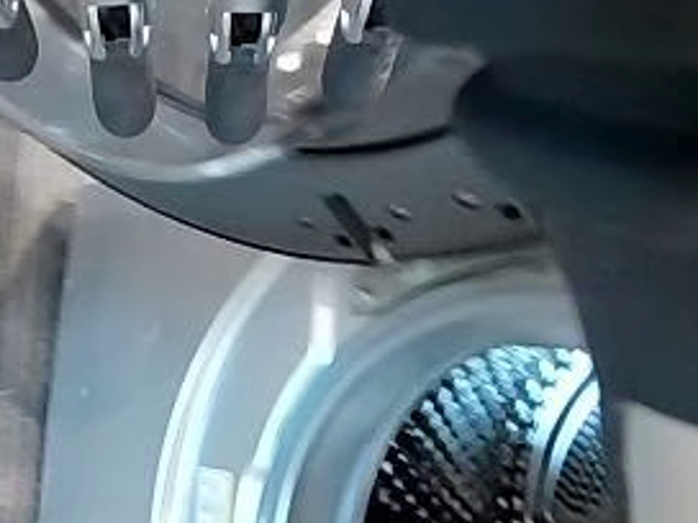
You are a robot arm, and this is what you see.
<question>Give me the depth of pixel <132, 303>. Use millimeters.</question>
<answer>503 millimeters from the camera.</answer>
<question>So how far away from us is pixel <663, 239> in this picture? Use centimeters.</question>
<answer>Depth: 6.6 centimeters.</answer>
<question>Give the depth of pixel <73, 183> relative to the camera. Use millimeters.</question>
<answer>Roughly 602 millimeters.</answer>
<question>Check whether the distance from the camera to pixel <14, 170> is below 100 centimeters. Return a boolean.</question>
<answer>true</answer>
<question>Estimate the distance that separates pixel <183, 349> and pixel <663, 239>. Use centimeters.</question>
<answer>Just about 41.4 centimeters.</answer>
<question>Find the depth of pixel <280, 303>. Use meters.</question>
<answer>Approximately 0.421 meters.</answer>
